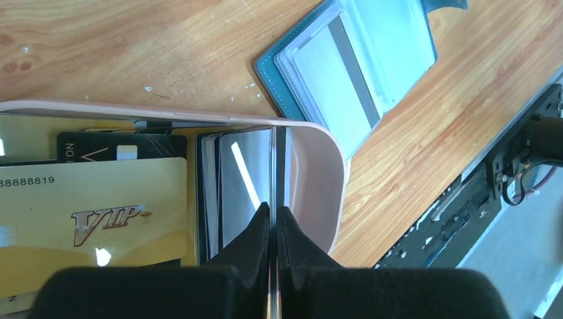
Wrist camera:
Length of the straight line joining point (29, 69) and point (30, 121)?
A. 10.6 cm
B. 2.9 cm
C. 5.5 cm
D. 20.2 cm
B
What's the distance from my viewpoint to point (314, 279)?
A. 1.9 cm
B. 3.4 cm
B
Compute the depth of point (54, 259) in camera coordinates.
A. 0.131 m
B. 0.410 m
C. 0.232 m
A
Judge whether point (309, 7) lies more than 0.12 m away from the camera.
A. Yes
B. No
A
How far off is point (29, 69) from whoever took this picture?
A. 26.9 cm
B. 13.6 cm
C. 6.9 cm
B
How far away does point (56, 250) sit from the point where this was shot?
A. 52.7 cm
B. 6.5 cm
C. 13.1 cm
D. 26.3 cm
C
